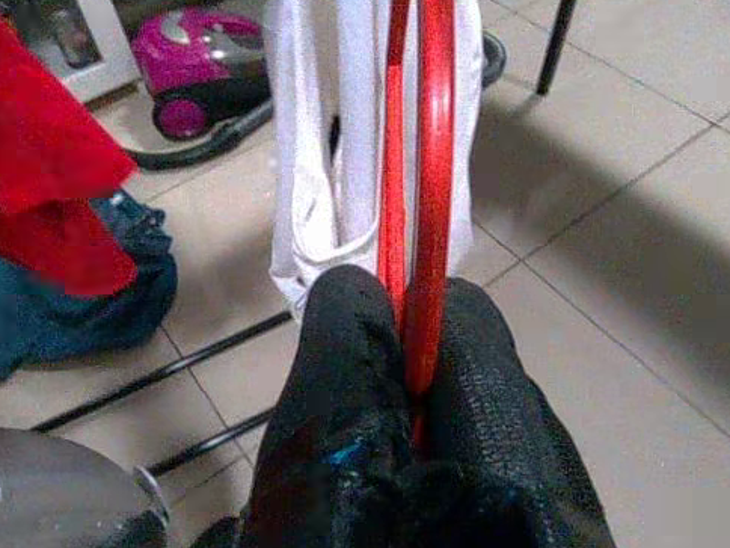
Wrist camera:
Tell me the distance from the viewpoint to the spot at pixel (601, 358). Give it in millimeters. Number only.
912
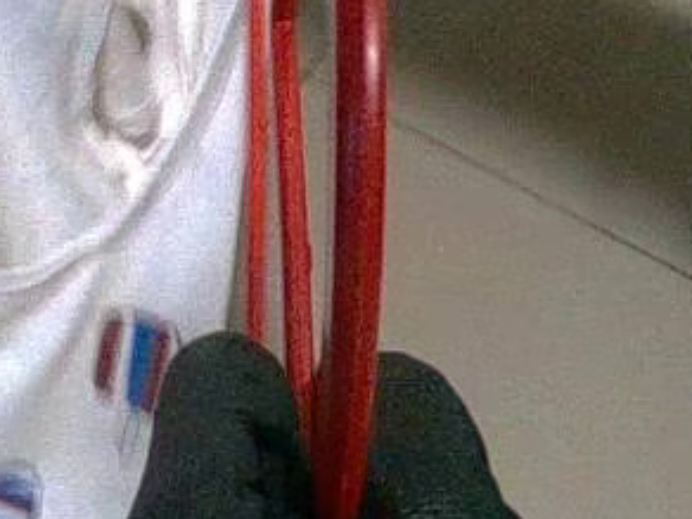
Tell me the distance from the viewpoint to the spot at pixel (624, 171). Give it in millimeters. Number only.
958
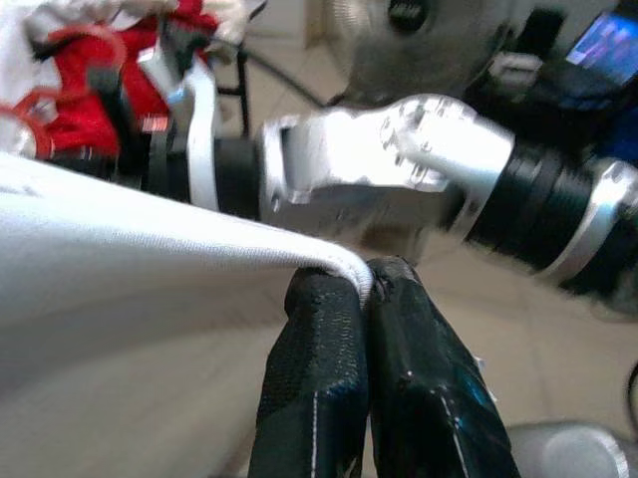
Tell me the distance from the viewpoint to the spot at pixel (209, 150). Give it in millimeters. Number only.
177
